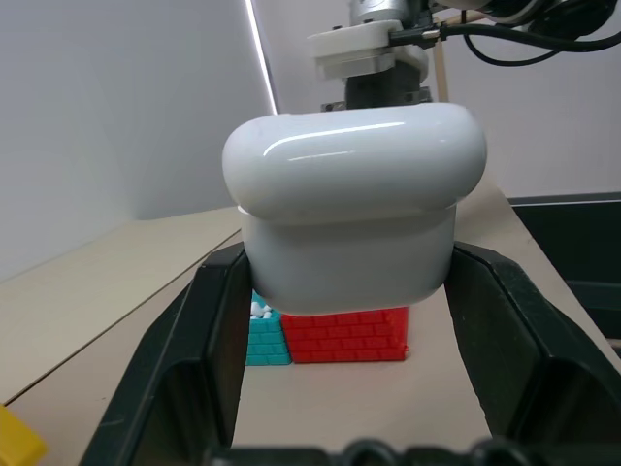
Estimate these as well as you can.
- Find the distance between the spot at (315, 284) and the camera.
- 8.6cm.
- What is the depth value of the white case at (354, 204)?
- 7.2cm.
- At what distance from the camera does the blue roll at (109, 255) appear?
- I can't see the blue roll here.
